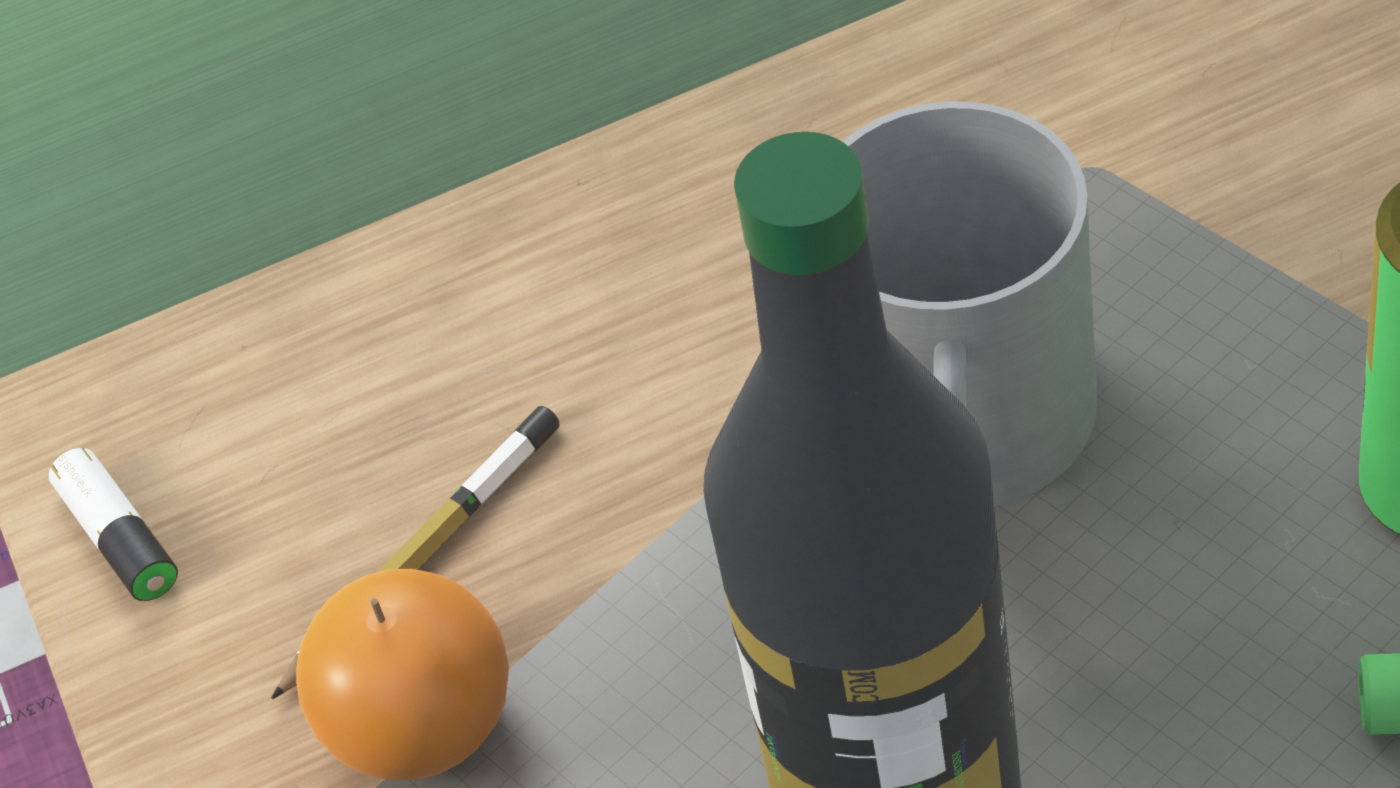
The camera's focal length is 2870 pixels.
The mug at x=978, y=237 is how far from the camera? ~99.5 cm
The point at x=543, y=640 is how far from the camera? ~96.4 cm
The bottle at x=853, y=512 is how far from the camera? ~72.1 cm
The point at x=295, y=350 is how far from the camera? ~106.1 cm
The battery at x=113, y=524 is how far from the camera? ~99.8 cm
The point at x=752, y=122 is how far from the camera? ~110.3 cm
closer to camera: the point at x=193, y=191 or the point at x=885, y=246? the point at x=885, y=246
